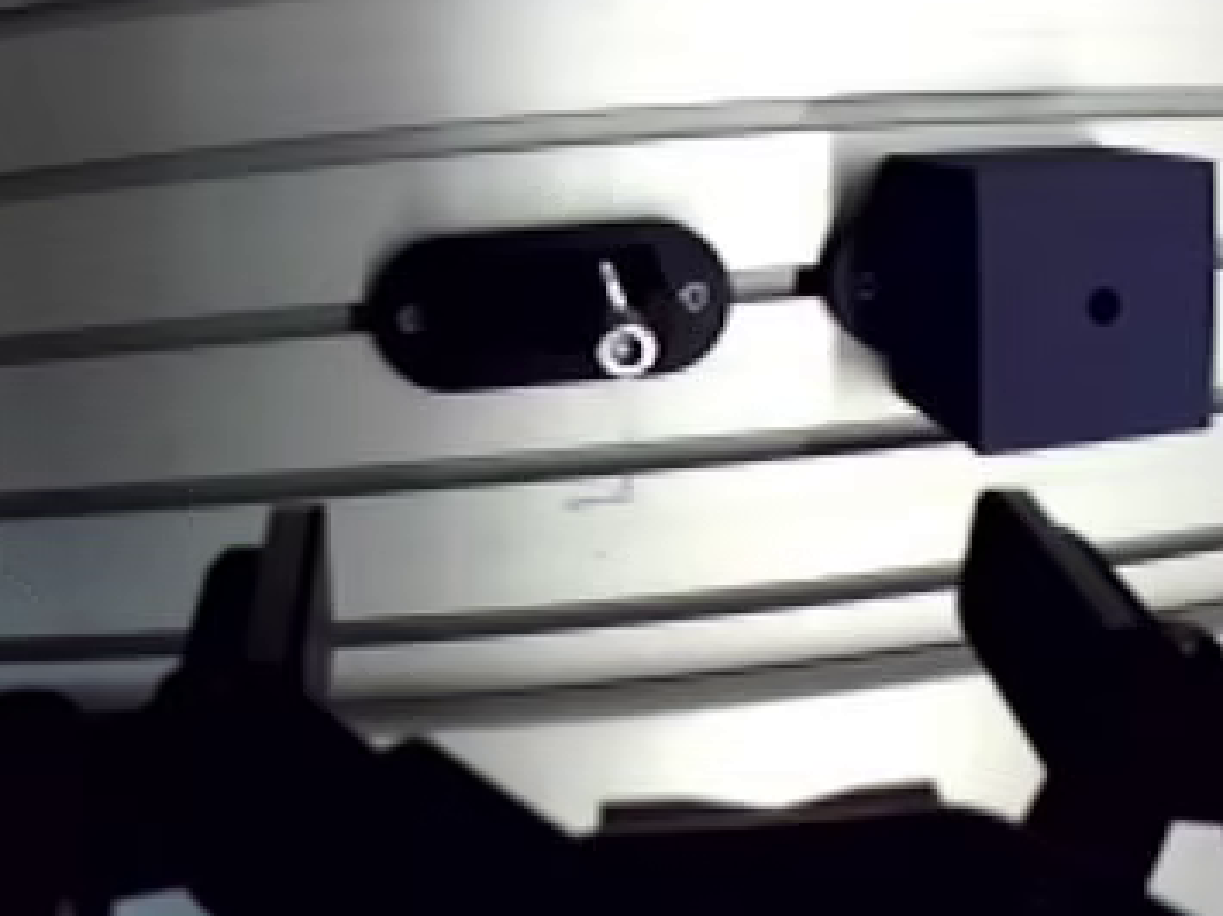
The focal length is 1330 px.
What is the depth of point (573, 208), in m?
0.383
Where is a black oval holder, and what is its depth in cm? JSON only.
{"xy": [501, 315], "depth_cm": 37.2}
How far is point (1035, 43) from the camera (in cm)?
36.6
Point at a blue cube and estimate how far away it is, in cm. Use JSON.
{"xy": [1066, 290], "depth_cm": 31.2}
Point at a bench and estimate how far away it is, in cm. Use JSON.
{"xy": [1, 136], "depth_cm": 38.2}
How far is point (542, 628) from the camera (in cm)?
41.3
